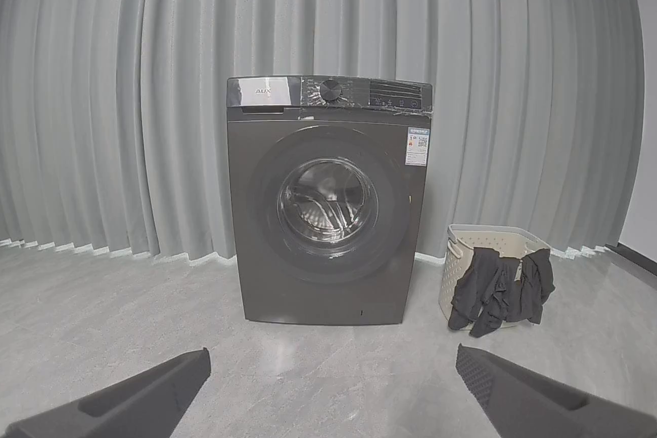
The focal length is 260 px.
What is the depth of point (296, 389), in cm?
68.4
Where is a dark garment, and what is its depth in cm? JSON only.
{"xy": [535, 284], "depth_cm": 76.5}
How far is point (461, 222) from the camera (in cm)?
142.9
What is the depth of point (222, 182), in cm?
126.8
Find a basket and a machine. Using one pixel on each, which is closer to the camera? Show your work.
Basket: pixel (511, 241), depth ≈ 101.1 cm
Machine: pixel (329, 157), depth ≈ 74.3 cm
Depths: 74.3 < 101.1
Closer to the camera: machine
